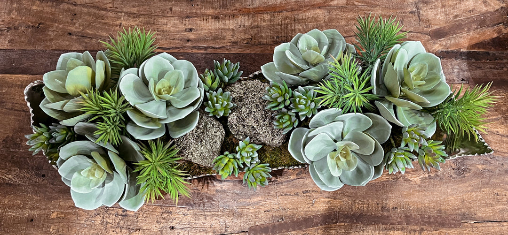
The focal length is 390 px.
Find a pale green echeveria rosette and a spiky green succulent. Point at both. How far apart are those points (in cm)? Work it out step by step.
Pale green echeveria rosette: at (342, 147), depth ~ 58.5 cm
Spiky green succulent: at (49, 140), depth ~ 60.9 cm
Gap across the image ~ 45.1 cm
Depth gap = 60.9 - 58.5 = 2.4 cm
Distance = sqrt(gap across the image**2 + depth gap**2) = sqrt(45.1**2 + 2.4**2) = 45.2 cm
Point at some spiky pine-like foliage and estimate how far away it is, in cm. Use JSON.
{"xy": [464, 111], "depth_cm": 58.8}
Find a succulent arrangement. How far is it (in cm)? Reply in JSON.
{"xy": [303, 103], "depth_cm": 60.4}
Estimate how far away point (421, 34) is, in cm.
86.1
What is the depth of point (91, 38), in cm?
85.4
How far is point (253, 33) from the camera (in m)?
0.857
